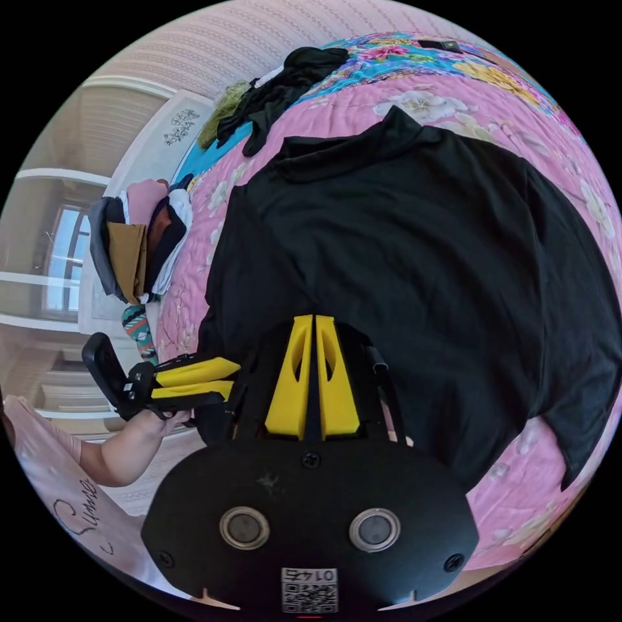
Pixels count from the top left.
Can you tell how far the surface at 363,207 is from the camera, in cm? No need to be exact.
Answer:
16 cm
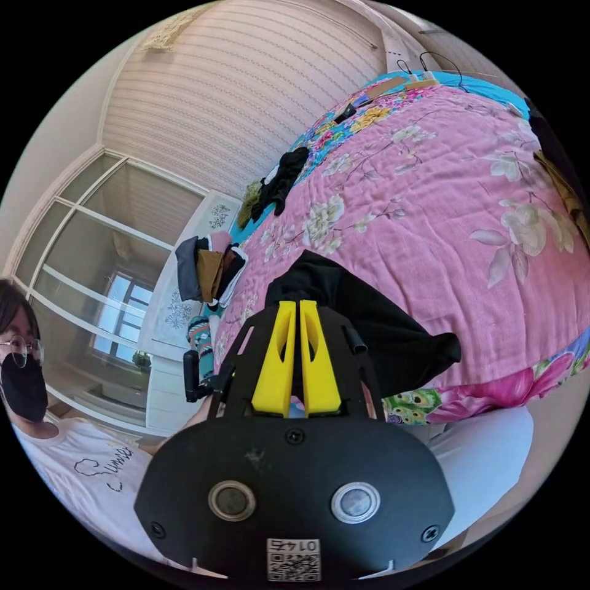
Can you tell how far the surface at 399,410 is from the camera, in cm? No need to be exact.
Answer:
20 cm
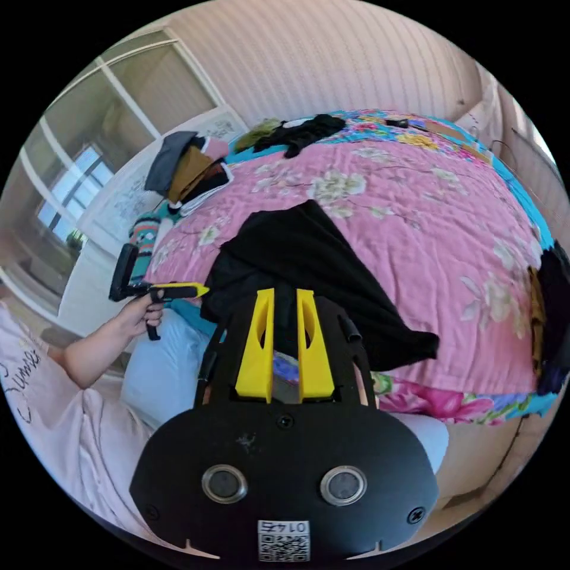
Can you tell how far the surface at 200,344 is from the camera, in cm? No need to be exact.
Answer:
45 cm
